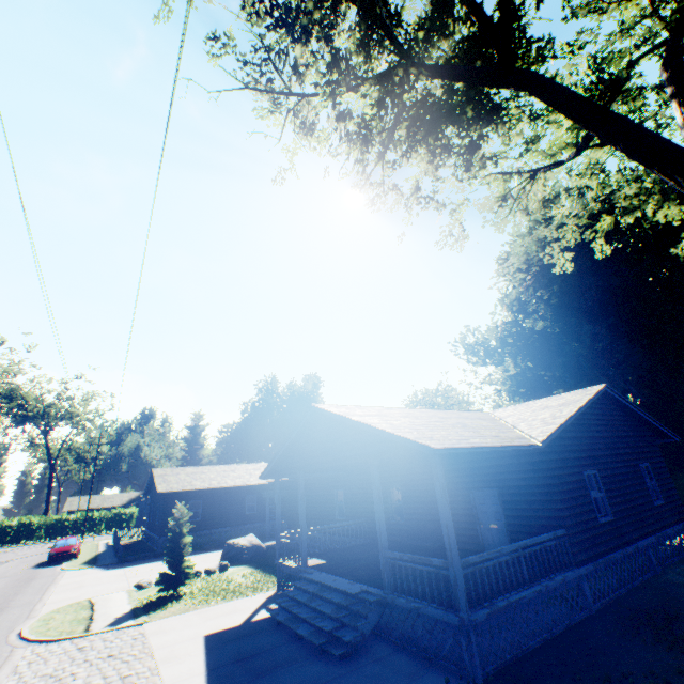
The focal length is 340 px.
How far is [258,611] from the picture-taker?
12016mm

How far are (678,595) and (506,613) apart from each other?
6599 millimetres

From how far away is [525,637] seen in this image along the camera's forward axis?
8.49 metres

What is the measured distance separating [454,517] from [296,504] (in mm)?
14273

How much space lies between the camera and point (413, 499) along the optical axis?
15367mm

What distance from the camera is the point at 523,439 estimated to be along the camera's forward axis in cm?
1030

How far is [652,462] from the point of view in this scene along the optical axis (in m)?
15.3

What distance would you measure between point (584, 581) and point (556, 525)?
4.78 feet

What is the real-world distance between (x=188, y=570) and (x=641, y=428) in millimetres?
21820

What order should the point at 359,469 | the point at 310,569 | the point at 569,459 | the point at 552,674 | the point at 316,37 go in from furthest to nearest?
the point at 359,469 > the point at 310,569 > the point at 569,459 > the point at 552,674 > the point at 316,37

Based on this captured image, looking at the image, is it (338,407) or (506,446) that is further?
(338,407)

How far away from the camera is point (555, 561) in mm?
10312

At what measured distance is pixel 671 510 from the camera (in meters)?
14.5

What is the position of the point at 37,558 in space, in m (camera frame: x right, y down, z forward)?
(-27.07, 19.27, 30.45)

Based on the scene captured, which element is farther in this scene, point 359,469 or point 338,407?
point 359,469

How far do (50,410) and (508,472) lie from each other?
70.2 m

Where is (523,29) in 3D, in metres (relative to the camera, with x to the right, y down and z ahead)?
(4.38, -7.56, 8.27)

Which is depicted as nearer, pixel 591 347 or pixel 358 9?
pixel 358 9

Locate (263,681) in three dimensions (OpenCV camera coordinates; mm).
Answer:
(-1755, 7581, 7641)

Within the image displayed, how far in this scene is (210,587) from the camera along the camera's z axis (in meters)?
15.6

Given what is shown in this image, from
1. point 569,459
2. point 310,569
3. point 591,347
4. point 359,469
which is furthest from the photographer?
point 591,347

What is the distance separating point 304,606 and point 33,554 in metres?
39.3

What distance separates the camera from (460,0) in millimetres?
7004
